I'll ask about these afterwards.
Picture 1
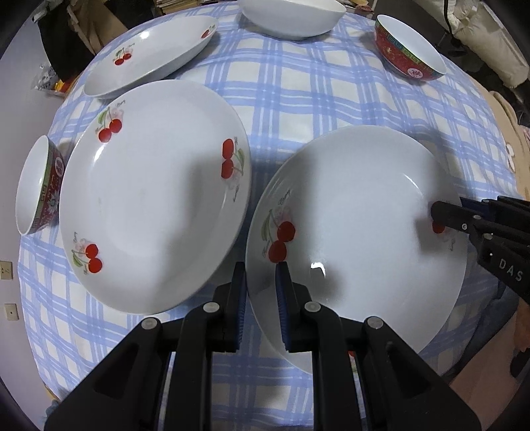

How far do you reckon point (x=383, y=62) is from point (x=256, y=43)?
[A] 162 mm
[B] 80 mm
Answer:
[A]
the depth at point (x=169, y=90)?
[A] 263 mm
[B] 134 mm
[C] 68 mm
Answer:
[B]
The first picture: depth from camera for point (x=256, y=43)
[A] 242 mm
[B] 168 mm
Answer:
[B]
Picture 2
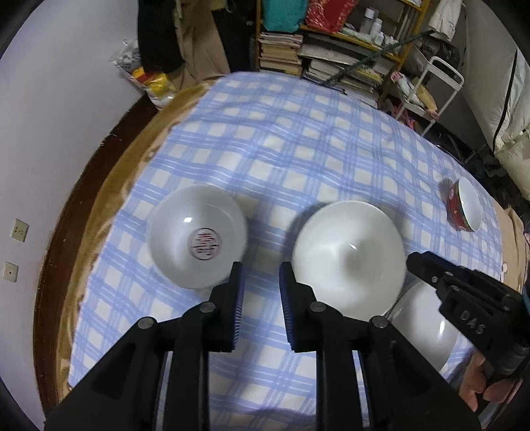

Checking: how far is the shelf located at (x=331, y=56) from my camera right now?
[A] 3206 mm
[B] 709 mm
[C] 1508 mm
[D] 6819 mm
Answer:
[B]
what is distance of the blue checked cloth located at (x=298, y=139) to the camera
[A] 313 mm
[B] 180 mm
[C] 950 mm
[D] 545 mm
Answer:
[A]
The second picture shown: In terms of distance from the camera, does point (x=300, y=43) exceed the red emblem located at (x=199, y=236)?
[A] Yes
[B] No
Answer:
[A]
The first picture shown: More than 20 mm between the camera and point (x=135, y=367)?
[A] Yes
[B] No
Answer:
[A]
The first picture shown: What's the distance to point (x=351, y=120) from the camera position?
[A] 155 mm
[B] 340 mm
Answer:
[A]
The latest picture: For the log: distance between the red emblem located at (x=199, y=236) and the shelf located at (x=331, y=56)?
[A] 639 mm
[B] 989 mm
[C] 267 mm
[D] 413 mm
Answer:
[B]
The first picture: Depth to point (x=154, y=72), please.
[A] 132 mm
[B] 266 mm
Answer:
[A]
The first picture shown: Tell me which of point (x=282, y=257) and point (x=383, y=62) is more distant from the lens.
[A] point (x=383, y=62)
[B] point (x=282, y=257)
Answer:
[A]
